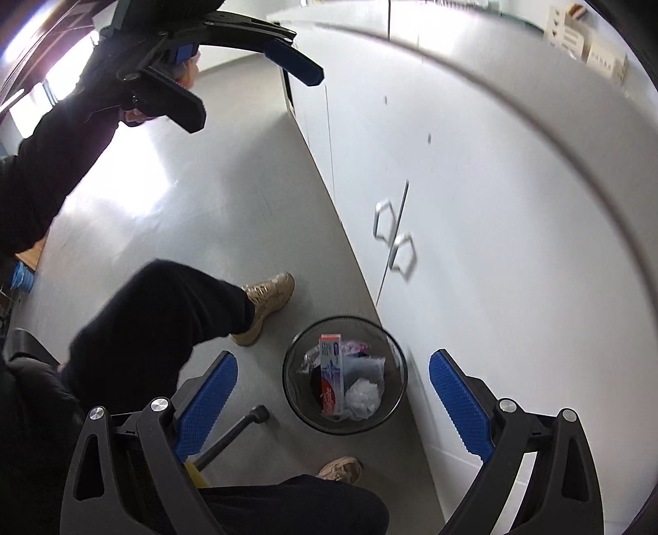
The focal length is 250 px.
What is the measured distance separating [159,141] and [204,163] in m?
0.913

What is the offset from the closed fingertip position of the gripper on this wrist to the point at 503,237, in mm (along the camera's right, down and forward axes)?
(123, -70, 19)

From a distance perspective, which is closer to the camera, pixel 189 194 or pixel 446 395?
pixel 446 395

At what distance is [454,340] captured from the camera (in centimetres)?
29.2

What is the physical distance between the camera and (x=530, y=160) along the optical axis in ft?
0.313

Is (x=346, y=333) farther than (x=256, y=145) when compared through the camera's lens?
No

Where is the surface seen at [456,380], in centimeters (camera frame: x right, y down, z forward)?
(4.9, 3.8, 8.6)

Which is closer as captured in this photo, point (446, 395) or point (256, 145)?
point (446, 395)

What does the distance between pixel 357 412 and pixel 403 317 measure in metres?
0.271

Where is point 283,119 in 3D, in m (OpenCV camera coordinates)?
(-0.317, -1.093, 1.415)

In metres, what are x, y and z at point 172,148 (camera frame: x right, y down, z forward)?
(-1.193, -1.024, 1.436)

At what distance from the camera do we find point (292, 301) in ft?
2.792

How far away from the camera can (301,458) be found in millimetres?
616

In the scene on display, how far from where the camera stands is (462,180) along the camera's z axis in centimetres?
17.5

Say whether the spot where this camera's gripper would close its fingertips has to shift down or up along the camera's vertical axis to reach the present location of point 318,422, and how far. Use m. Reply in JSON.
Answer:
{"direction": "down", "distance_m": 0.255}

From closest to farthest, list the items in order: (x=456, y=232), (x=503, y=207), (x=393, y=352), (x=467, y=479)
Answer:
(x=503, y=207) → (x=456, y=232) → (x=467, y=479) → (x=393, y=352)

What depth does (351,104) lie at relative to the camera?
0.351 m

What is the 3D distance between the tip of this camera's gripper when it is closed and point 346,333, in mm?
492

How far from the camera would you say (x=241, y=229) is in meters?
1.005

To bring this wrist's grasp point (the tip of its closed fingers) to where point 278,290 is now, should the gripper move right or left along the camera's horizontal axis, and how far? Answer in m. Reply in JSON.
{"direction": "left", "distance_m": 0.171}

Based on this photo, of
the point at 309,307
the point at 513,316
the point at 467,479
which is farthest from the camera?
the point at 309,307

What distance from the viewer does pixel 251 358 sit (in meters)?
0.767

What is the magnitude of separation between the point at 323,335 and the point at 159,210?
1.197m

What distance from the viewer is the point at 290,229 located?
38.77 inches

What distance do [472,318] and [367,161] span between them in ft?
1.013

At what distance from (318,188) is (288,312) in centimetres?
58.2

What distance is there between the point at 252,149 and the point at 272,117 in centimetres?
40.7
